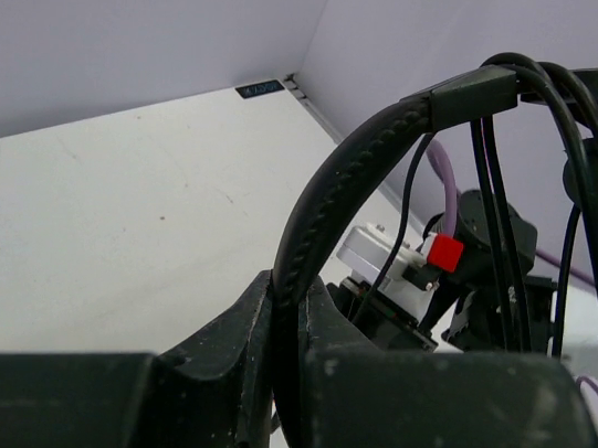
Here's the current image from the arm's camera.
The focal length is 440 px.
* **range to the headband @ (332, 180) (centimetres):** 11.1
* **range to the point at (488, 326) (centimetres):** 34.2
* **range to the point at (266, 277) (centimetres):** 14.1
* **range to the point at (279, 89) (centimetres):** 90.7
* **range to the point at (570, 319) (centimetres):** 34.1
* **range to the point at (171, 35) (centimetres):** 68.4
